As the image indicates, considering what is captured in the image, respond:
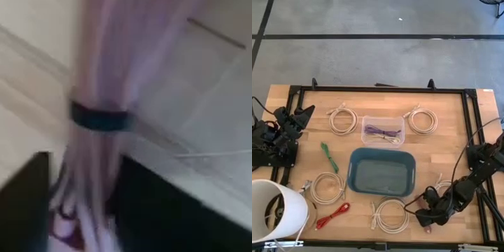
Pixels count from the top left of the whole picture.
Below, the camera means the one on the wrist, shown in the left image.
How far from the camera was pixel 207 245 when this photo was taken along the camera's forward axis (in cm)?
6.6

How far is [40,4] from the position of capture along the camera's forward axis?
3.50 inches

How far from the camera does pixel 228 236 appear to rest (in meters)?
0.069

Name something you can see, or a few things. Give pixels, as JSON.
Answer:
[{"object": "dark tie", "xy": [99, 118]}]

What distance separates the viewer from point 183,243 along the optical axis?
6.8 cm

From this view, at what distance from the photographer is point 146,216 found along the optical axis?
83 mm

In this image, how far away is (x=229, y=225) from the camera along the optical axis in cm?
7.3

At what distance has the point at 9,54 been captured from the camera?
0.327 feet
